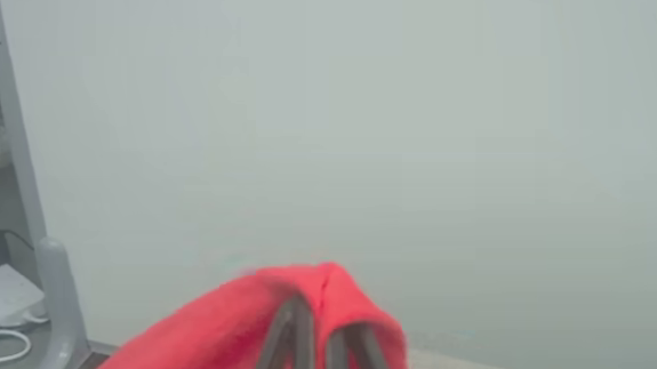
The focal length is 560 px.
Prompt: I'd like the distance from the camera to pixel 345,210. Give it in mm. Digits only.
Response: 623

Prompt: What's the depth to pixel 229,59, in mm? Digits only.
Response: 588

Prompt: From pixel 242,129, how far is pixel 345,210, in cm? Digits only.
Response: 14.0

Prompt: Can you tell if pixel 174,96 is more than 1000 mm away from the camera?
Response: No.

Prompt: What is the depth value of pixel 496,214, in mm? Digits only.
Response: 589

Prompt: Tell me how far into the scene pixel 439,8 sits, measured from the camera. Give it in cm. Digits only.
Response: 53.2

